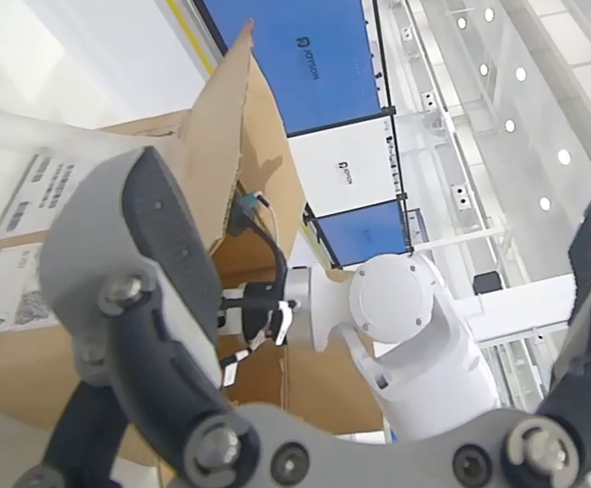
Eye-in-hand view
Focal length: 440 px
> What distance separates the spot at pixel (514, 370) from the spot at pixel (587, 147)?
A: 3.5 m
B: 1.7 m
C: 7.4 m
A
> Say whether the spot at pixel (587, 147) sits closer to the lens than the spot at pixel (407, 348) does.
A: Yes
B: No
B
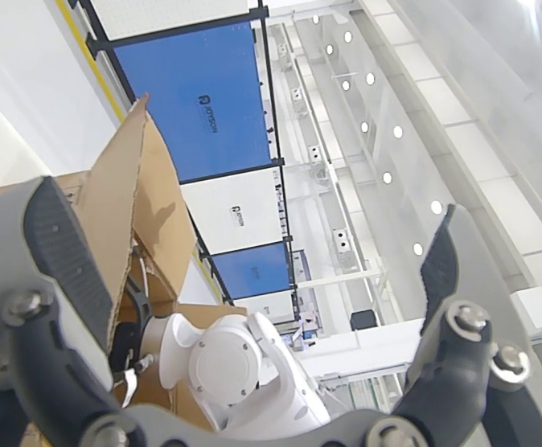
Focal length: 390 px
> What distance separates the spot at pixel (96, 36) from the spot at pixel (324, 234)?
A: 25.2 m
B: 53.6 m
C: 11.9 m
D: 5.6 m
D
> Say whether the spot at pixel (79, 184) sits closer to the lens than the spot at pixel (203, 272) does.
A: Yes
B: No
A
